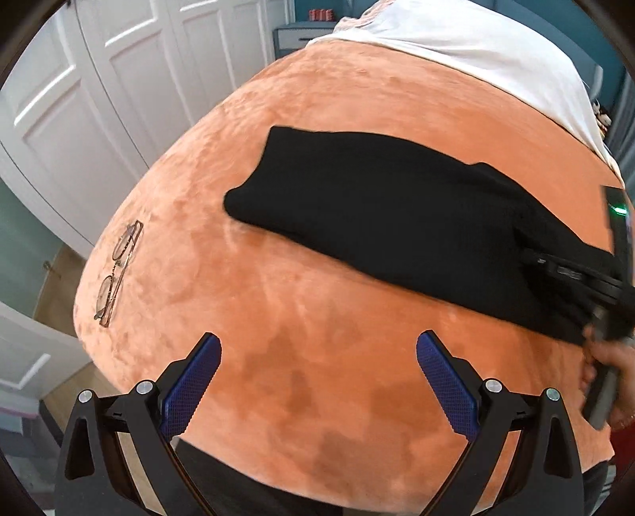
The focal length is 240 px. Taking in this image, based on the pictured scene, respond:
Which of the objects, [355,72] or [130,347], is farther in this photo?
[355,72]

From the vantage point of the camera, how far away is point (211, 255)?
0.238 meters

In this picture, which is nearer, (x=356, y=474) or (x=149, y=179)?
(x=356, y=474)

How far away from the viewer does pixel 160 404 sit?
5.9cm

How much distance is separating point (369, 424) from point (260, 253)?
0.621 ft

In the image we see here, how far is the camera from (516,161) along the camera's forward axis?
13.19 inches

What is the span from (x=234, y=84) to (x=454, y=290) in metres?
1.557

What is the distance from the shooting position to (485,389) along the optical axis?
0.062m

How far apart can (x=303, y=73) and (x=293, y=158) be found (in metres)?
0.376

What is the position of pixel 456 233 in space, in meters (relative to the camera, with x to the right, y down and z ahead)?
(0.155, -0.037, 0.248)

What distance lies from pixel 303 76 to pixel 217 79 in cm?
91.4

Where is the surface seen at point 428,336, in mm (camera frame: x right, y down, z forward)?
(49, 32, 101)

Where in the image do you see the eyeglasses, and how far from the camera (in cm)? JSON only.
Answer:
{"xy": [117, 270], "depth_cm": 23.0}

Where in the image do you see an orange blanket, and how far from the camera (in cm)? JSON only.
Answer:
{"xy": [318, 377], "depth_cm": 18.7}

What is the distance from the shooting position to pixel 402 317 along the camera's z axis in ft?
0.693

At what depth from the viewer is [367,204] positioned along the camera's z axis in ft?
0.865

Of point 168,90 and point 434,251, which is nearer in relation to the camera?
point 434,251

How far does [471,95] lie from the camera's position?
18.80 inches

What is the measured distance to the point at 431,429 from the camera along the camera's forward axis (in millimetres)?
164
